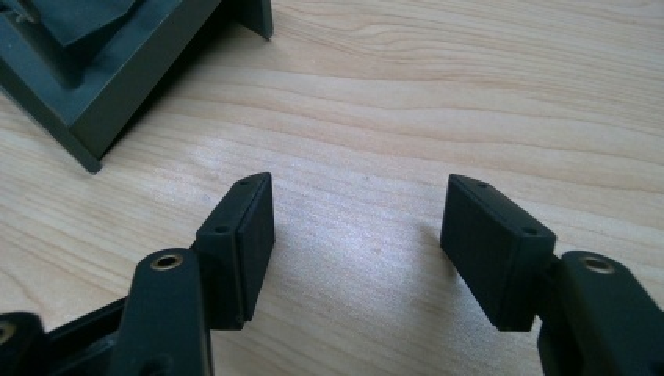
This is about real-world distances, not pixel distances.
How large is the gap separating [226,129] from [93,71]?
4.6 cm

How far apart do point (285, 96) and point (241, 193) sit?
0.227 feet

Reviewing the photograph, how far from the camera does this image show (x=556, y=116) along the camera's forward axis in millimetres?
136

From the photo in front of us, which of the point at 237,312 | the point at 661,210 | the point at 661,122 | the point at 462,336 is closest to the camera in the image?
the point at 237,312

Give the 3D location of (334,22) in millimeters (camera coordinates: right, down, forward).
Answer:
(1, -79, 162)

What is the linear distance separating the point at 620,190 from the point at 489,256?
0.09m

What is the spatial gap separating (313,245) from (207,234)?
0.158ft

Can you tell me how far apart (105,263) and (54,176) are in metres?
0.04

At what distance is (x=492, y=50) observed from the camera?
15.6cm

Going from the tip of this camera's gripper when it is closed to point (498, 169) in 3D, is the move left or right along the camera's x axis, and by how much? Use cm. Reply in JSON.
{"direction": "right", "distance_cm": 5.1}

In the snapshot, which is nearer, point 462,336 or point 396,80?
point 462,336

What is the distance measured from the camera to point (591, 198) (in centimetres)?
11.8

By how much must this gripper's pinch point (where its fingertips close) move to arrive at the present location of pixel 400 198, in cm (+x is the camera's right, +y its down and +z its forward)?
(1.4, -0.3, 0.3)

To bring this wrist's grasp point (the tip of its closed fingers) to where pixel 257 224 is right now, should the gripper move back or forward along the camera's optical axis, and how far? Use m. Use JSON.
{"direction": "back", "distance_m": 0.035}

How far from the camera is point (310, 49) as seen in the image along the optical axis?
152mm

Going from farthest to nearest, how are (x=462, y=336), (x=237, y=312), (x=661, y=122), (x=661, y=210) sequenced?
(x=661, y=122)
(x=661, y=210)
(x=462, y=336)
(x=237, y=312)

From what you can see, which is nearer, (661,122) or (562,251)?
(562,251)

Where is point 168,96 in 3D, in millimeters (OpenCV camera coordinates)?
(-65, -36, 135)

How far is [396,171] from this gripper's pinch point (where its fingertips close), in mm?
21

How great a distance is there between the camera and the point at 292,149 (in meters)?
0.12

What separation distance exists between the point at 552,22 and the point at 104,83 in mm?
199

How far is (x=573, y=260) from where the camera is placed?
0.200 feet

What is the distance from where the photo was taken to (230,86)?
0.14 meters

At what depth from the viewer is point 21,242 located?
10.3 centimetres

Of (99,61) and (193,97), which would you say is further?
(193,97)

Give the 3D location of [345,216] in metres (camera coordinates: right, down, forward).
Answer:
(0.005, 0.010, 0.111)

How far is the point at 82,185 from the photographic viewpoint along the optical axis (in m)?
0.11
